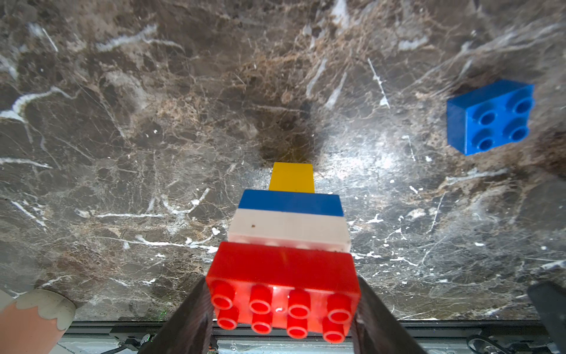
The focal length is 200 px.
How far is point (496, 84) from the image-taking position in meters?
0.122

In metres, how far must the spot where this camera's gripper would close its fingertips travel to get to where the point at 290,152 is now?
0.097

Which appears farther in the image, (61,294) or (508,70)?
(61,294)

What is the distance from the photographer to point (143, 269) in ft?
0.883

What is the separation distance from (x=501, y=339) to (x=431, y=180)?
0.272m

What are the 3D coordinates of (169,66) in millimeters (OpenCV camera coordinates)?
(-77, -72, 136)

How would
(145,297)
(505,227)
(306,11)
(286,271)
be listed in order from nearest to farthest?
1. (286,271)
2. (306,11)
3. (505,227)
4. (145,297)

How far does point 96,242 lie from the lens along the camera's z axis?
0.809ft

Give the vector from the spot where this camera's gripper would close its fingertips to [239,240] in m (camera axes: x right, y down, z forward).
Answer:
(-0.021, -0.022, 0.003)

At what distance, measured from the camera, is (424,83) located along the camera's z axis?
0.128 m

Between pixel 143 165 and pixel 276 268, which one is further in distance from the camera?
pixel 143 165

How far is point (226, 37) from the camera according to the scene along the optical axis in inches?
4.92

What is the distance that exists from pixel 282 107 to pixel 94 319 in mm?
514

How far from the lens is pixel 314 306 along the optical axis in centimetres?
8.1

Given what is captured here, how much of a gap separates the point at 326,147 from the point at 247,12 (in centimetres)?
9.7

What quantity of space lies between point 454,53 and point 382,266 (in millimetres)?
194

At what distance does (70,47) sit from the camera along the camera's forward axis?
13.6cm

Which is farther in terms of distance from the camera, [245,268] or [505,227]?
[505,227]

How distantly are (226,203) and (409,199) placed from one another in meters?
0.168

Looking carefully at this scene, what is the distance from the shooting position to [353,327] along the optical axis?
88mm

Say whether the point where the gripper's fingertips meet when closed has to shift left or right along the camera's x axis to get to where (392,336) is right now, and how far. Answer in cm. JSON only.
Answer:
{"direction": "right", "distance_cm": 3.5}

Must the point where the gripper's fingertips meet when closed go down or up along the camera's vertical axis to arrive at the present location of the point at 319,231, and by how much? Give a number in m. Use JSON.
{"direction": "up", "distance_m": 0.026}

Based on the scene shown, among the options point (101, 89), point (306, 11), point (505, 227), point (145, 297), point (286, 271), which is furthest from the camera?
point (145, 297)

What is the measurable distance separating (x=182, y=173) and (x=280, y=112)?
0.344ft

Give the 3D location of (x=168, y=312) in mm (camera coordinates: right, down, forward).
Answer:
(-187, 210, 331)

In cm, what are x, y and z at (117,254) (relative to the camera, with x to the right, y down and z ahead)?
(-21.1, 9.2, 25.6)

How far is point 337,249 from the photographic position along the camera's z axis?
0.308ft
